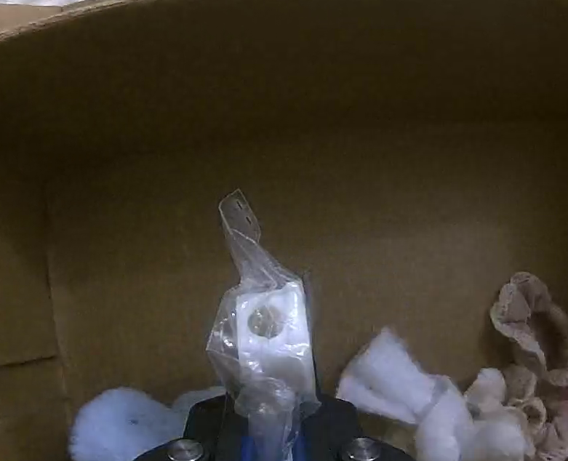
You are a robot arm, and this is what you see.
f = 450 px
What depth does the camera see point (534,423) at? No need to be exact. 15cm
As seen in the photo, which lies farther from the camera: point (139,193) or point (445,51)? point (139,193)
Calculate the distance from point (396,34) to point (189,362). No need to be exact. 14cm
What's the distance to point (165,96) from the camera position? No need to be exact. 14cm
